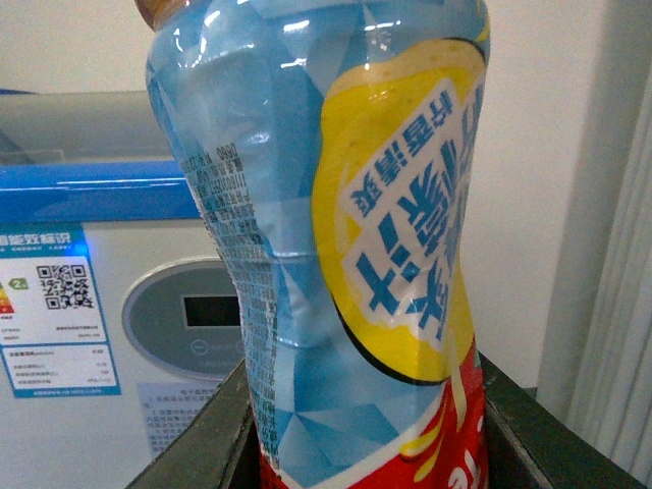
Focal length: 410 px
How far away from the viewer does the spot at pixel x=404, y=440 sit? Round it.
6cm
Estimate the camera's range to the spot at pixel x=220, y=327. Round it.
22cm
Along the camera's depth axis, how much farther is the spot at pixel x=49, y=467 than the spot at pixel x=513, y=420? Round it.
19cm
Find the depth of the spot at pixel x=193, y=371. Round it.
23cm
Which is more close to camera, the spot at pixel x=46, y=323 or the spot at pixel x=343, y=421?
the spot at pixel x=343, y=421
